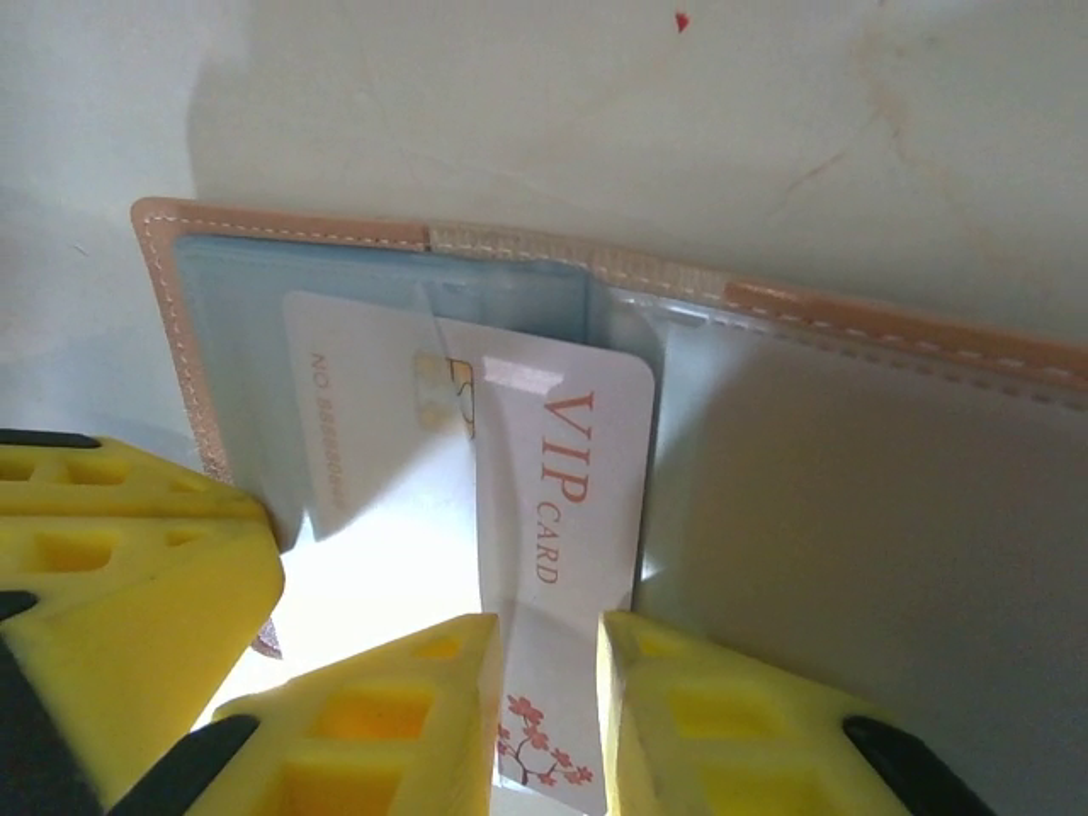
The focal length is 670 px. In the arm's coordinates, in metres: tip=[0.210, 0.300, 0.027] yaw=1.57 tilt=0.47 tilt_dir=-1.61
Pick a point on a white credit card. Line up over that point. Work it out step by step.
White credit card: pixel (570, 459)
Going straight down, the gripper lands at: (562, 628)
Gap right in the image ≈ 0.000 m
Gap up in the image ≈ 0.029 m
Image right, in the arm's axes = (cos(yaw), sin(yaw)) = (cos(1.57), sin(1.57)) = (0.001, 1.000)
Image up, in the arm's axes = (-sin(yaw), cos(yaw)) = (-1.000, 0.001)
Move = gap right × image right + gap up × image up = 0.000 × (0.001, 1.000) + 0.029 × (-1.000, 0.001) = (-0.029, 0.000) m
Goal = tip + move = (0.210, 0.300) + (-0.029, 0.000) = (0.181, 0.300) m
Length of the move = √((-0.029)² + 0.000²) = 0.029 m
Already lined up (within 0.02 m)? 0.029 ≥ 0.02, so no
